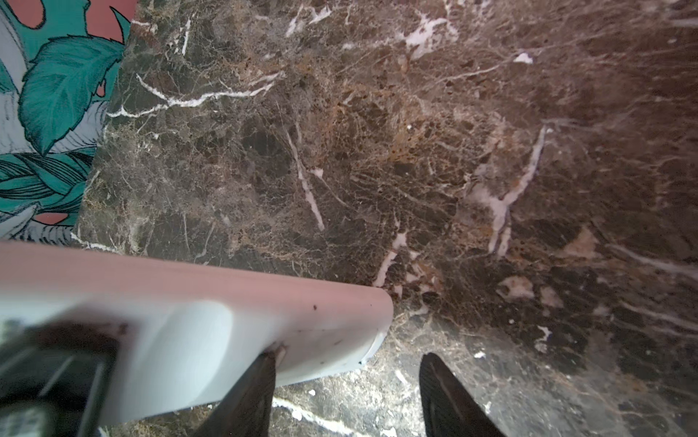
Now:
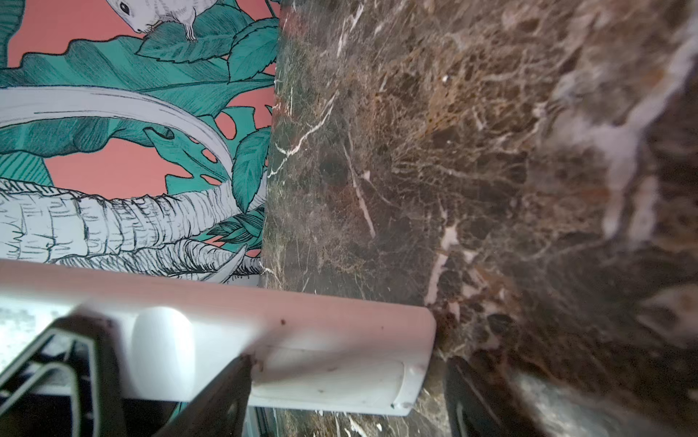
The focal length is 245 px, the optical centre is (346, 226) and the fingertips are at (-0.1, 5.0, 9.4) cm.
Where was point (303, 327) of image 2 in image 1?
[328, 310]
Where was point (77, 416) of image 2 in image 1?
out of view
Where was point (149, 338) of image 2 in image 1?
[172, 340]
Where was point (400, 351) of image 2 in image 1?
[378, 321]
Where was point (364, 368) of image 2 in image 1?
[355, 340]
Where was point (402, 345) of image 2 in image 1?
[380, 317]
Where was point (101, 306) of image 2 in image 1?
[116, 305]
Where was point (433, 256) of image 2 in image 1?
[384, 252]
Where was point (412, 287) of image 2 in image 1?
[362, 274]
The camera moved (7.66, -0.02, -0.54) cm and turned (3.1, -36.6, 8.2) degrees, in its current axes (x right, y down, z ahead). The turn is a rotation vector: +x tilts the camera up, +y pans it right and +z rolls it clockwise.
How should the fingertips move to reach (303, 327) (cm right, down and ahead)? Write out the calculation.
Match in image 1: (328, 310)
Lens distortion: small
With the camera's turn undone = (328, 310) rotated by (-3.1, 36.6, -8.2) degrees = (521, 333)
Disparity in x = 521 - 303 = 218 px
Pixels from centre = 521 - 346 = 175 px
Depth = (focal length * move right - pixels from centre * move ahead) / disparity = (245 * 7.66 - 175 * (-0.54)) / 218 = (1876.7 - (-94.5)) / 218 = 1971.2 / 218 = 9.0 cm
Right of the camera ~ -1.6 cm
Down from the camera ~ 3.5 cm
Offset = (right, down, depth) - fingertips = (-1.6, 3.5, 9.0) - (-0.1, 5.0, 9.4) = (-1.5, -1.5, -0.4) cm
Between the fingers? maybe
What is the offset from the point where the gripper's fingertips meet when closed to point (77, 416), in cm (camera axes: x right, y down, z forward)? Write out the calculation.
Match in image 1: out of view, so can't triangulate
Depth ~ 8.2 cm
Right of the camera ~ -9.1 cm
Down from the camera ~ 6.0 cm
Offset = (right, down, depth) - fingertips = (-9.1, 6.0, 8.2) - (-0.1, 5.0, 9.4) = (-9.0, 1.0, -1.2) cm
Between the fingers? no
